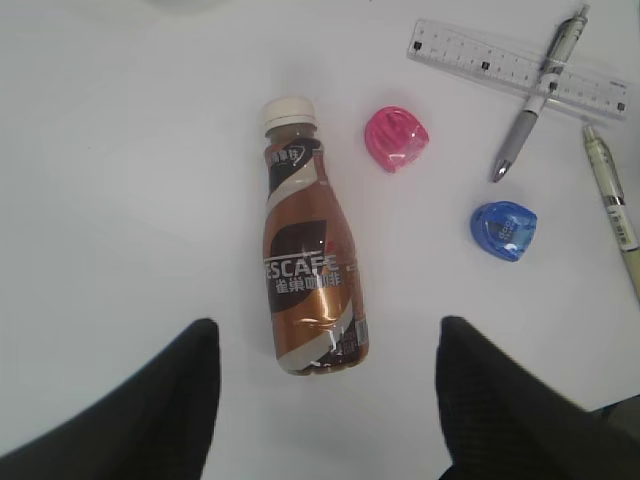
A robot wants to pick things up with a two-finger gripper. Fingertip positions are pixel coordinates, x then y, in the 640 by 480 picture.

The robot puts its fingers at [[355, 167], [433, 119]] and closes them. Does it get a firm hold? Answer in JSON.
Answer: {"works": true}

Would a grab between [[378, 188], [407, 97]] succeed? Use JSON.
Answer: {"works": true}

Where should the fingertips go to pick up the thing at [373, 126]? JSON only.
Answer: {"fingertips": [[363, 103], [419, 174]]}

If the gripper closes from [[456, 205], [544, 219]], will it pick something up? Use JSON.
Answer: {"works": true}

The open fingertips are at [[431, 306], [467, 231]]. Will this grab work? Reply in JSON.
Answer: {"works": false, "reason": "finger_hits_object"}

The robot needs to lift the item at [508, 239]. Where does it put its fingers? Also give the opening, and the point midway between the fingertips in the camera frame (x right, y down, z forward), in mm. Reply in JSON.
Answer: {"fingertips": [[494, 188], [502, 278]], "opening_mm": 63, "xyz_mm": [125, 7, 348]}

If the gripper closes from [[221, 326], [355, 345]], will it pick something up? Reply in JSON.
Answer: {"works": false, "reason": "off_balance"}

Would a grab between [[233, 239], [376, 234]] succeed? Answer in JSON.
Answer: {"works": true}

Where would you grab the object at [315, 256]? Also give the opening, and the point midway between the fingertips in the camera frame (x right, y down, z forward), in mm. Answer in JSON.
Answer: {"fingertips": [[242, 240], [363, 223]], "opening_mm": 77, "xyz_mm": [-10, 5, 308]}

